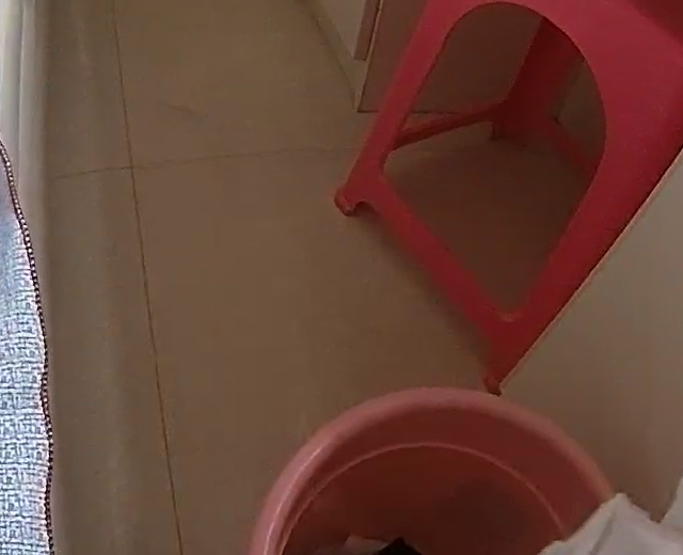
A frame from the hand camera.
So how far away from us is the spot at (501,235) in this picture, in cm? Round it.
Looks like 92cm.
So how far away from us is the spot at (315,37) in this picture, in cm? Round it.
Looks like 114cm.
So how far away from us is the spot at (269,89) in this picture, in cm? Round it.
Looks like 103cm.
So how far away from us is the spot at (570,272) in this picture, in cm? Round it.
Looks like 60cm.
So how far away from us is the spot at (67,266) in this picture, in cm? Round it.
Looks like 76cm.
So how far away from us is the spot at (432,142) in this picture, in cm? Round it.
Looks like 99cm.
